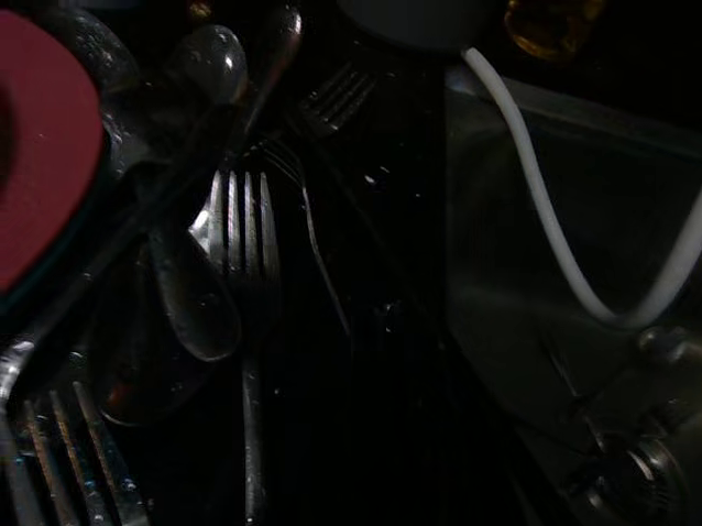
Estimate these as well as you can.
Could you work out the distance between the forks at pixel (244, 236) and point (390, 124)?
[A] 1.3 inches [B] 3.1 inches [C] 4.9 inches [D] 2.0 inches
[C] 4.9 inches
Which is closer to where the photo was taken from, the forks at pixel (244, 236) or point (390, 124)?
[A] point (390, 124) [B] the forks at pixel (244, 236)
[B] the forks at pixel (244, 236)
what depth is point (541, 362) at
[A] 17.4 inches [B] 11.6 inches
[A] 17.4 inches
